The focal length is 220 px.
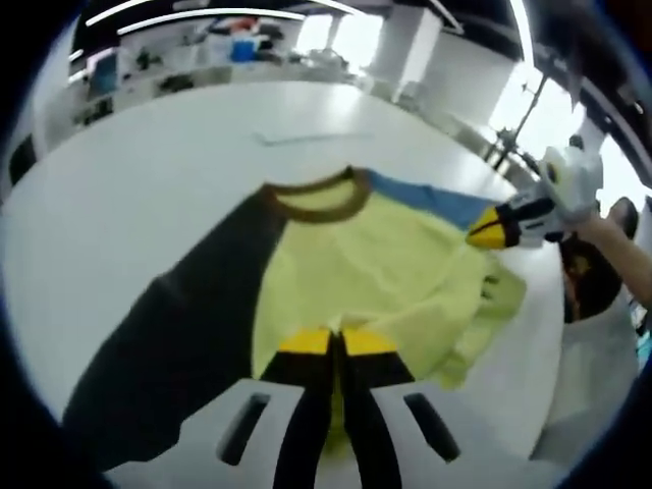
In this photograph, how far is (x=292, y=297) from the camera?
0.152m

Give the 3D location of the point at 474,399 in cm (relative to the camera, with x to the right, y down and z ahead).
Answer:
(12.1, 13.9, 11.8)

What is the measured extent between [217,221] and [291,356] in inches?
5.98

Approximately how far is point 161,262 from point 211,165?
152 millimetres

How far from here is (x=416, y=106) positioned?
3.001m

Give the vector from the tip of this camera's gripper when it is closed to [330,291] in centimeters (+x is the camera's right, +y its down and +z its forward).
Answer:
(0.0, -0.9, 3.9)

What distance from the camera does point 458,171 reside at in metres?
0.449

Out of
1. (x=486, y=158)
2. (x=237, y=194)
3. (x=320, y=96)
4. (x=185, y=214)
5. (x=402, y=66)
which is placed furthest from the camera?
(x=402, y=66)

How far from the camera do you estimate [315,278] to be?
16.8 cm

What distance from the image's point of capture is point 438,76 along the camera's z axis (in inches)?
122.81

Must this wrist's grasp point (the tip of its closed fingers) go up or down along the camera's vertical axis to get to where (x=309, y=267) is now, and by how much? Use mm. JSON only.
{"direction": "up", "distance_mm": 27}

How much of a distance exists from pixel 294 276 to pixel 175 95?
76.1 cm

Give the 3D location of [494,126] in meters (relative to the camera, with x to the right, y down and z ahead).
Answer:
(3.083, -2.149, 2.915)

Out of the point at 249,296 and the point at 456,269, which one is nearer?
the point at 249,296

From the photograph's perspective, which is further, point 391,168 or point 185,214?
point 391,168

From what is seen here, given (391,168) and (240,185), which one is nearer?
(240,185)

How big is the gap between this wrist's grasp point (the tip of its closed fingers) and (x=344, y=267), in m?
0.065

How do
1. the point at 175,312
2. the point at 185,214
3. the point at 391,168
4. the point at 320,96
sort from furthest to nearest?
1. the point at 320,96
2. the point at 391,168
3. the point at 185,214
4. the point at 175,312

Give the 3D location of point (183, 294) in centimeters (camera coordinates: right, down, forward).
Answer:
(-11.1, 4.2, 12.8)

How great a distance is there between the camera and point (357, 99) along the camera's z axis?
692 mm

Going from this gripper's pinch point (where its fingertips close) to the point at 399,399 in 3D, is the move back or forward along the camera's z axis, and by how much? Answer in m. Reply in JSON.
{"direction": "back", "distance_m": 0.071}

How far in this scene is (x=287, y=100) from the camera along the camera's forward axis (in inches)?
19.78

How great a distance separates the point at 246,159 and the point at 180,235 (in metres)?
0.147

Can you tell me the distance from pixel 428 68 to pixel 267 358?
5089 millimetres

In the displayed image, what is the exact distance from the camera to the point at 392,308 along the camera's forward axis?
0.542 ft

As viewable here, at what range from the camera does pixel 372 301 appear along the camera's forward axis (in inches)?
6.55

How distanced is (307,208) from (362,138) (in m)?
0.268
